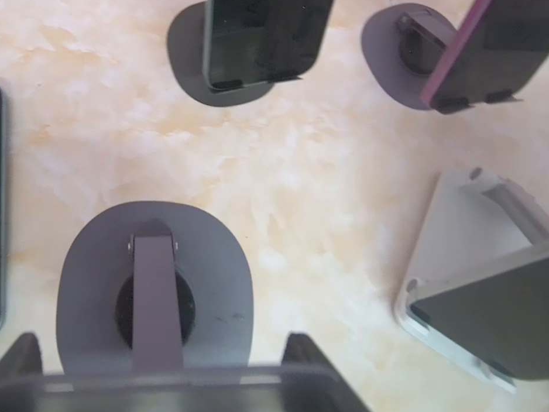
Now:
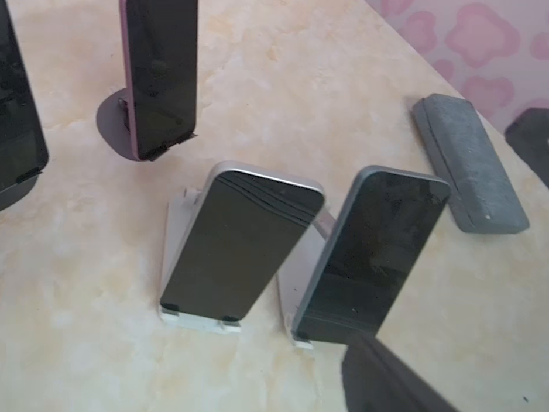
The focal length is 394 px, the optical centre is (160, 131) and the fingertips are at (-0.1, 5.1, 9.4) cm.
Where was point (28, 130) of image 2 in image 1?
[311, 21]
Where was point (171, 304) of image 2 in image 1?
[422, 312]
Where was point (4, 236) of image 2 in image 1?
[226, 137]
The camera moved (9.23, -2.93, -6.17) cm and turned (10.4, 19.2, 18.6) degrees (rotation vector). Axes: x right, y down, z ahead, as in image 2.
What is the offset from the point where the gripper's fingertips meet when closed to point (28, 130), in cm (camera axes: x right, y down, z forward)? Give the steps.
Same point in image 1: (311, 21)
Lens distortion: small
With the camera's turn undone = (311, 21) rotated by (-10.4, -19.2, -18.6) degrees = (144, 80)
Parallax in x = 144 - 28 = 116 px
Pixels from centre = 144 - 160 = -16 px
Depth = (focal length × move right - pixels from centre × move ahead) / parallax = (394 × 9.23 - (-16) × (-6.17)) / 116 = (3636.62 - 98.72) / 116 = 3537.9 / 116 = 30.5 cm
Right of the camera = (x - centre x) × depth / focal length = (28 - 160) × 30.5 / 394 = -10.2 cm
Down from the camera = (y - centre y) × depth / focal length = (130 - 131) × 30.5 / 394 = -0.1 cm
Offset = (right, down, depth) - fingertips = (-10.2, -0.1, 30.5) - (-0.1, 5.1, 9.4) = (-10.1, -5.2, 21.1) cm
Is that point where the fingertips would close? no
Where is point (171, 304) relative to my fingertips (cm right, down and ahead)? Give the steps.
Same point in image 1: (422, 312)
Lens distortion: small
With the camera's turn undone = (422, 312) rotated by (-10.4, -19.2, -18.6) degrees = (323, 298)
Parallax in x = 323 - 171 = 152 px
Pixels from centre = 323 - 160 = 163 px
Depth = (focal length × move right - pixels from centre × move ahead) / parallax = (394 × 9.23 - 163 × (-6.17)) / 152 = (3636.62 - (-1005.71)) / 152 = 4642.33 / 152 = 30.5 cm
Right of the camera ≈ 0.8 cm
Down from the camera ≈ 12.6 cm
Offset = (right, down, depth) - fingertips = (0.8, 12.6, 30.5) - (-0.1, 5.1, 9.4) = (0.9, 7.5, 21.1) cm
Is that point where the fingertips would close? no
